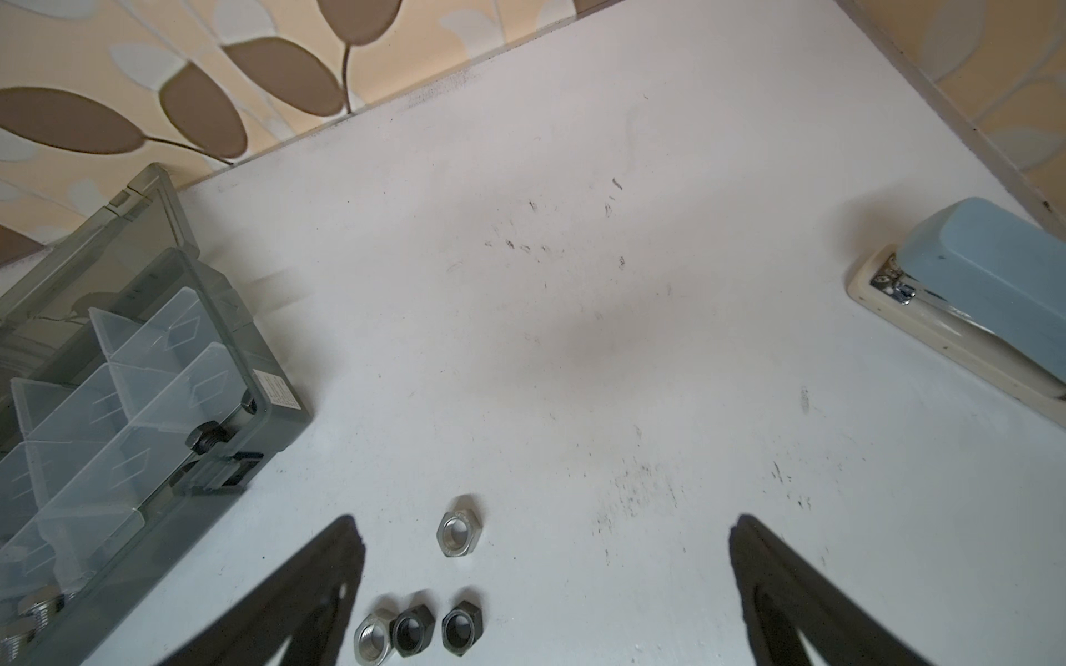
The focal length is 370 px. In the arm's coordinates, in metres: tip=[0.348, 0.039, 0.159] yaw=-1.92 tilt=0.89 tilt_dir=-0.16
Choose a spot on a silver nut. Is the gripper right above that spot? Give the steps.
Silver nut: at (457, 526)
Where the gripper would land: (596, 516)
Offset right in the picture: about -0.091 m
Offset up in the picture: about -0.008 m
Picture right, in the arm's axes = (cos(yaw), sin(yaw)) = (cos(-1.92), sin(-1.92)) = (-0.342, -0.940)
Picture up, in the arm's axes = (-sin(yaw), cos(yaw)) = (0.940, -0.342)
Move = offset right * picture right + offset up * picture up = -0.091 * (-0.342, -0.940) + (-0.008) * (0.940, -0.342) = (0.024, 0.088) m
Target = tip + move = (0.348, 0.039) + (0.024, 0.088) = (0.372, 0.127) m
Length of the move = sqrt(0.024^2 + 0.088^2) = 0.091 m
Lined up (within 0.02 m)? 0.091 >= 0.02, so no
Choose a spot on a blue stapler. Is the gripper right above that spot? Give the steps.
Blue stapler: at (980, 277)
Where the gripper would land: (596, 516)
Offset right in the picture: about 0.187 m
Offset up in the picture: about 0.099 m
Picture right, in the arm's axes = (cos(yaw), sin(yaw)) = (cos(-1.92), sin(-1.92)) = (-0.342, -0.940)
Picture up, in the arm's axes = (-sin(yaw), cos(yaw)) = (0.940, -0.342)
Move = offset right * picture right + offset up * picture up = 0.187 * (-0.342, -0.940) + 0.099 * (0.940, -0.342) = (0.029, -0.210) m
Target = tip + move = (0.348, 0.039) + (0.029, -0.210) = (0.377, -0.171) m
Length of the move = sqrt(0.029^2 + (-0.210)^2) = 0.212 m
Lined up (within 0.02 m)? 0.212 >= 0.02, so no
